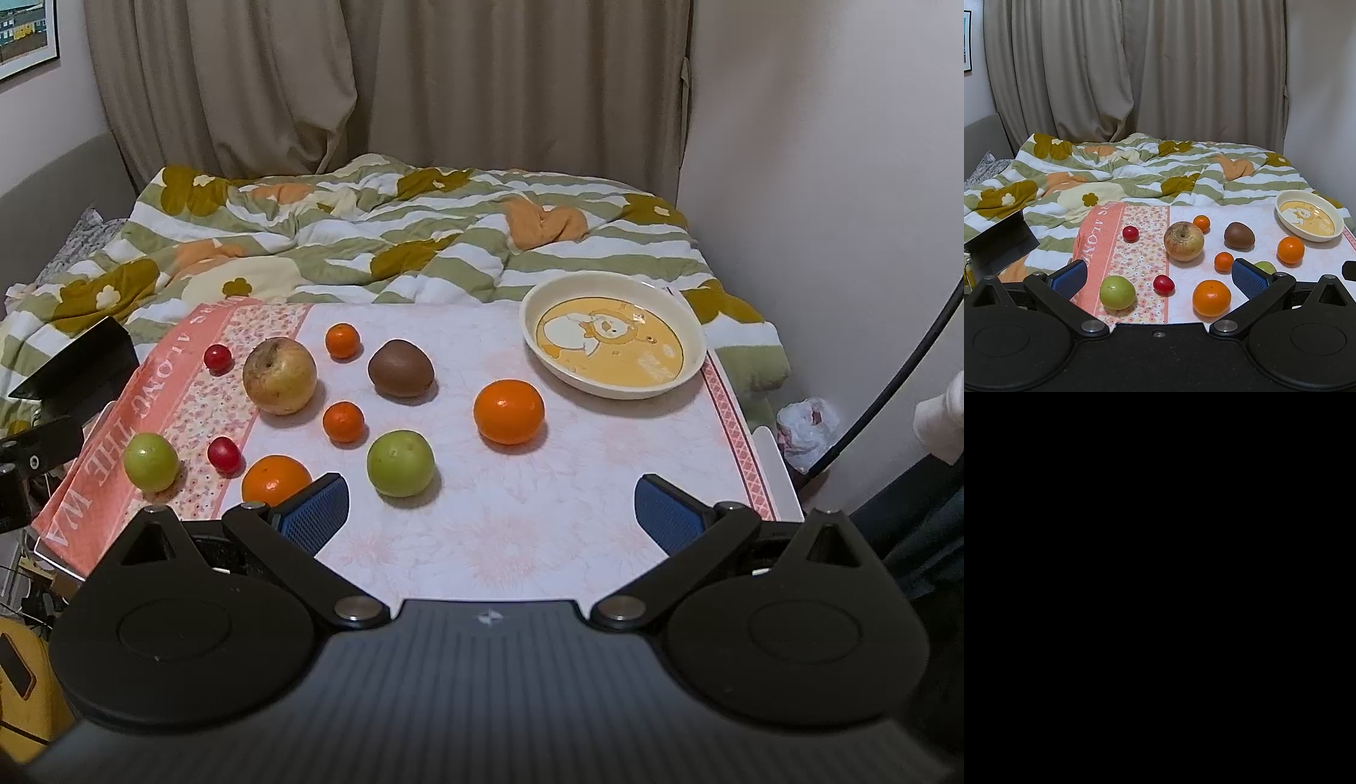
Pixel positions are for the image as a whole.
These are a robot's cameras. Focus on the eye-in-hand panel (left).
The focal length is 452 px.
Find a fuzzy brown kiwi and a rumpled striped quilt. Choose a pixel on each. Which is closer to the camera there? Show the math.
Fuzzy brown kiwi: pixel (401, 368), depth ~ 40.2 cm
Rumpled striped quilt: pixel (392, 241), depth ~ 102.0 cm
Comparison: 40.2 < 102.0
Closer: fuzzy brown kiwi
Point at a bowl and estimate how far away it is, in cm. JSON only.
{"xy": [613, 389], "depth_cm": 38.3}
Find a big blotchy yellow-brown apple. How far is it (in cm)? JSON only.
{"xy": [278, 376], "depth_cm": 36.3}
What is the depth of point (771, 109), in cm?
77.4
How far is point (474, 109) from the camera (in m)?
1.342
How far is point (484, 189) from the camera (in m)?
1.208
